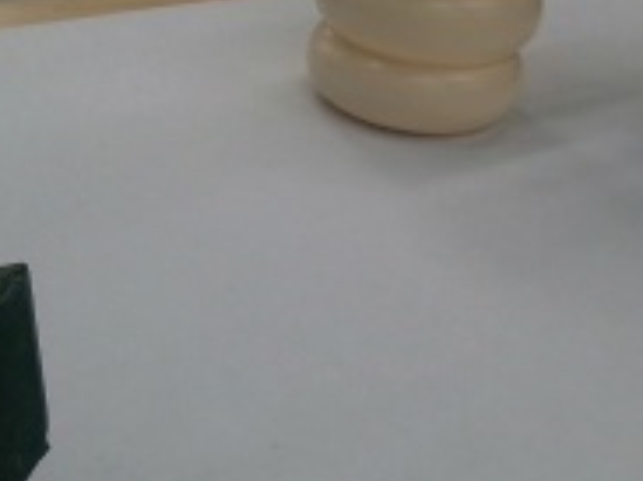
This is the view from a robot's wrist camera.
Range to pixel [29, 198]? 0.276 metres
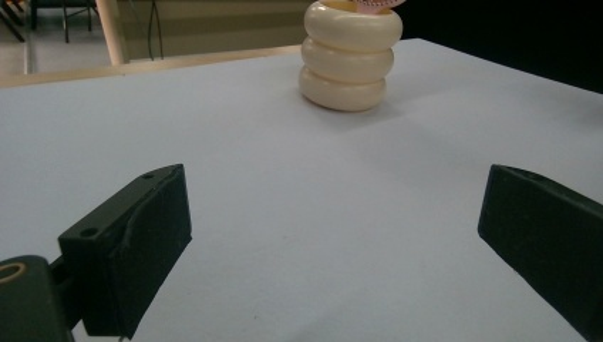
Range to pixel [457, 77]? 0.484 metres
